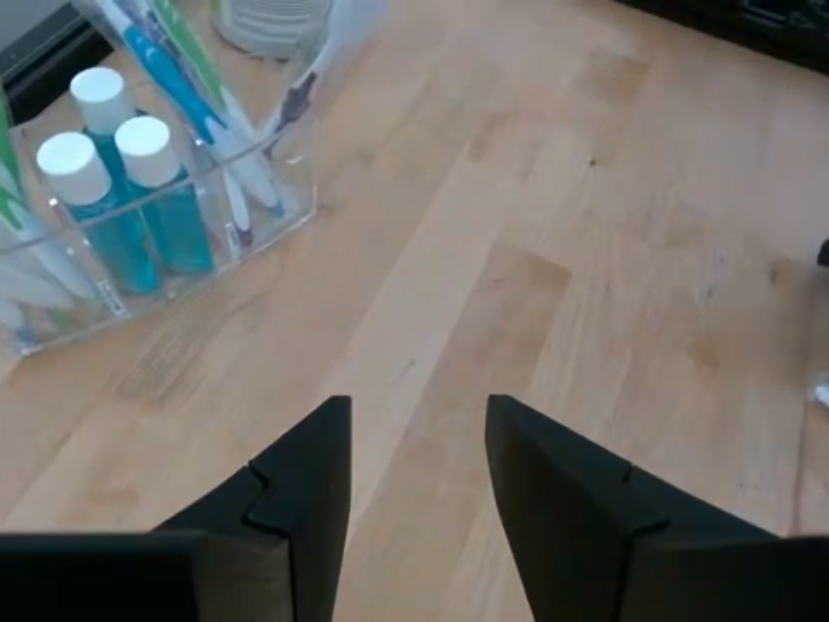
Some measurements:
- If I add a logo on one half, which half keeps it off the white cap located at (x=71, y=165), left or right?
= right
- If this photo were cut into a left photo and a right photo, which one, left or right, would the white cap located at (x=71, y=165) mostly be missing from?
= right
